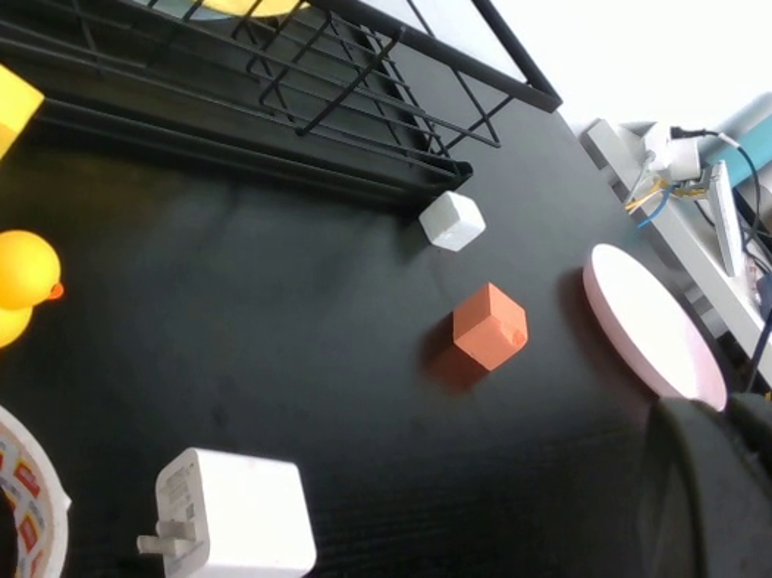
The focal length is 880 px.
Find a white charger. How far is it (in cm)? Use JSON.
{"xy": [234, 520], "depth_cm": 33.0}
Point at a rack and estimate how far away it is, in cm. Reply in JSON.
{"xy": [303, 94], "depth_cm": 64.0}
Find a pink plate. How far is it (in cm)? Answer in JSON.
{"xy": [645, 322], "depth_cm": 89.9}
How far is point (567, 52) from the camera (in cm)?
123.3
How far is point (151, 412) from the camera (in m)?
0.376
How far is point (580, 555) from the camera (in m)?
0.543
